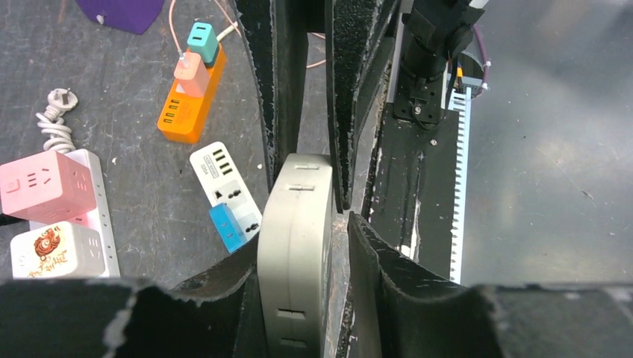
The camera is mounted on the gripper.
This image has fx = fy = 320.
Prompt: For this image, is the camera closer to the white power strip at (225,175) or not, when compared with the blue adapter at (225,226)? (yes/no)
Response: No.

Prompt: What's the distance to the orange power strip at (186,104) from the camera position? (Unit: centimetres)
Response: 44.5

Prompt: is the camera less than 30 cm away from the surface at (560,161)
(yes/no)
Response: No.

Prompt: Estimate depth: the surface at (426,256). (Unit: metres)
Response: 0.415

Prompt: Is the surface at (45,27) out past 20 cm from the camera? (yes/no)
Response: Yes.

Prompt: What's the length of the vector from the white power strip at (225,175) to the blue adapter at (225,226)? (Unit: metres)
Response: 0.100

